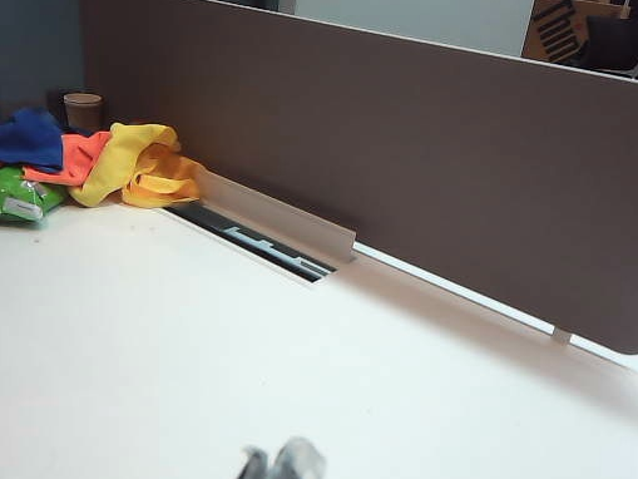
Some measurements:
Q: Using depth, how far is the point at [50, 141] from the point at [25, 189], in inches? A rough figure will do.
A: 5 inches
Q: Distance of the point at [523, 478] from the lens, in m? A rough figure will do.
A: 0.54 metres
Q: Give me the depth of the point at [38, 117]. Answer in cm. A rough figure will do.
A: 96 centimetres
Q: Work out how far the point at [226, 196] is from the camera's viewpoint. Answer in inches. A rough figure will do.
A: 40 inches
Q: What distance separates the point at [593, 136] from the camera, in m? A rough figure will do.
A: 0.64 metres
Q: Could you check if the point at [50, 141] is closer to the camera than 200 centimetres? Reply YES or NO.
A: YES
